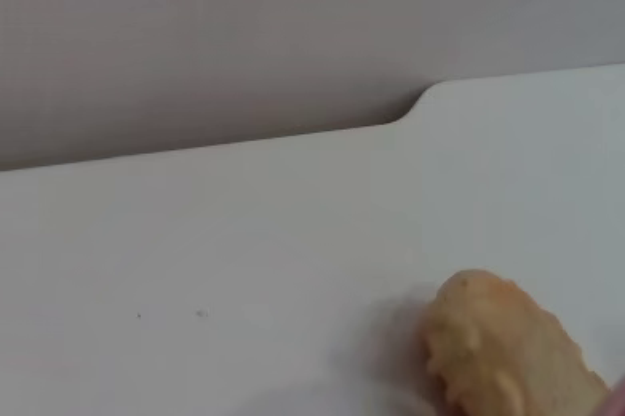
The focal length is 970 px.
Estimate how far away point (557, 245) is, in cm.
47.7
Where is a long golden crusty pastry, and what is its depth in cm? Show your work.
Pixel: (510, 365)
Endpoints: (459, 413), (574, 341)
Size in pixels = sqrt((574 - 459)^2 + (413 - 341)^2) = 136 px
Physical size ≈ 5.4 cm
Distance from the camera = focal length * physical size / size in pixels = 970 * 5.4 / 136 = 38.5 cm
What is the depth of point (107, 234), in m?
0.384
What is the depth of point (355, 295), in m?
0.409
